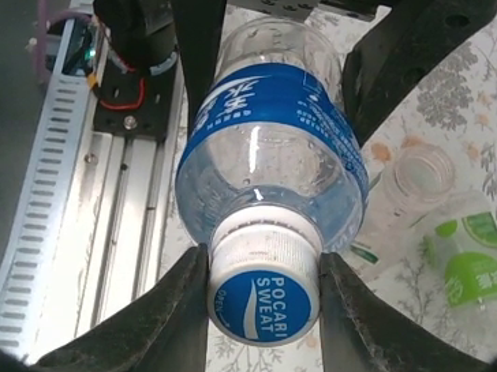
Hey, how wide's the cap @ (265, 247)? Measure in inches.
=> 1.0 inches.
wondering how long the cap @ (265, 247) is
Measure in inches.
=> 1.4 inches.
